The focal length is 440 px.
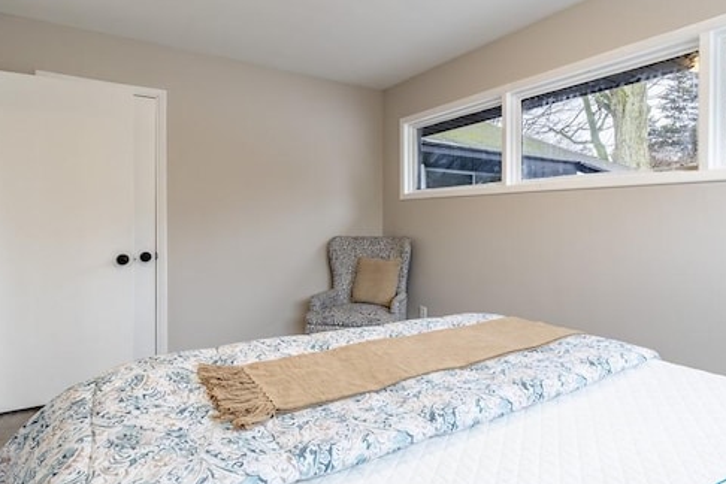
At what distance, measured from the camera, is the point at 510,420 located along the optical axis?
1.08 metres

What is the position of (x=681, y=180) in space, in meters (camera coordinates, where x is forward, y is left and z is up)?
(1.94, -1.51, 0.29)

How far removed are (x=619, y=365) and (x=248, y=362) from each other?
1.19m

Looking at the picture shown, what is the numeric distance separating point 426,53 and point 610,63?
135 cm

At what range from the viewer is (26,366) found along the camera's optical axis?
2.79 metres

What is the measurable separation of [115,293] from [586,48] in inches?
128

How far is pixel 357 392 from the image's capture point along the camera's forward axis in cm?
118

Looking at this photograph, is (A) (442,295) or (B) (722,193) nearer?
(B) (722,193)

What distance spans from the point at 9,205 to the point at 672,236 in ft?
11.9

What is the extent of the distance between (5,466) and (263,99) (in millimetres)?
2834

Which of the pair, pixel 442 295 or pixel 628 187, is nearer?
pixel 628 187

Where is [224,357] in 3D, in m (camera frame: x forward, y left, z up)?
(1.50, 0.45, -0.38)

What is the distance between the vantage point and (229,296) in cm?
345

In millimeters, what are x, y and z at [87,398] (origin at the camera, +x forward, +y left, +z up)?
(1194, 695, -394)

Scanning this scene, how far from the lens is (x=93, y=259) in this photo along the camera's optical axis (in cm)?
291

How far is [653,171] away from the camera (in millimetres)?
2131

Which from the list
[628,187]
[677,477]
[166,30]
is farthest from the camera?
[166,30]

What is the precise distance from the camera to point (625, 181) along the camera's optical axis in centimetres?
218

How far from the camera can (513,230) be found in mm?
2833

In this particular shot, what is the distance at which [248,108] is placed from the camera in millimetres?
3459

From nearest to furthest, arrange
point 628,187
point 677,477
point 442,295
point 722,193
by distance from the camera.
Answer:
point 677,477
point 722,193
point 628,187
point 442,295

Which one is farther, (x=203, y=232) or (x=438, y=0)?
(x=203, y=232)

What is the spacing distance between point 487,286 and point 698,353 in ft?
4.26
